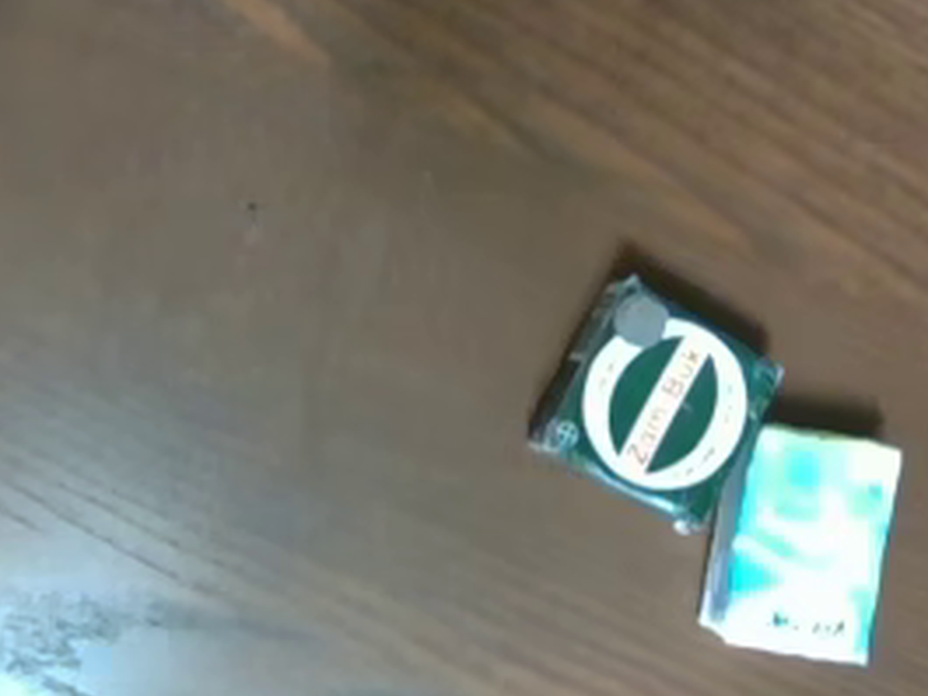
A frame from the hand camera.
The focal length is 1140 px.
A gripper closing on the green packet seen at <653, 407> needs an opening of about 0.066 m.
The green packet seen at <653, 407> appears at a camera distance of 0.377 m.
